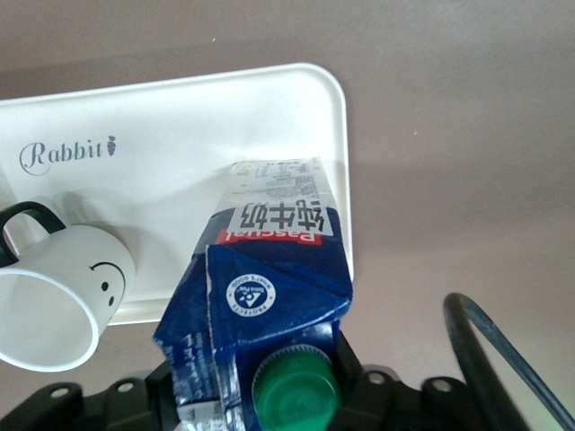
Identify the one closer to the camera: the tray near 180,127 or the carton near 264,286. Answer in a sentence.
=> In the depth comparison of the tray near 180,127 and the carton near 264,286, the closer one is the carton.
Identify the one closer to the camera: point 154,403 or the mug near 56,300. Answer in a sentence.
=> In the depth comparison of point 154,403 and the mug near 56,300, the closer one is point 154,403.
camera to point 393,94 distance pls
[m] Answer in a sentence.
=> Looking through the camera, point 393,94 is about 0.275m away.
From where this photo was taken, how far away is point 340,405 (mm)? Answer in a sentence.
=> Point 340,405 sits 92mm from the camera.
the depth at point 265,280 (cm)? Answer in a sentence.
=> The camera sees point 265,280 at a depth of 13.4cm.
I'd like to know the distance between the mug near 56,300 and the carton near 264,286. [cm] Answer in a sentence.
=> The straight-line distance between the mug near 56,300 and the carton near 264,286 is 25.3cm.
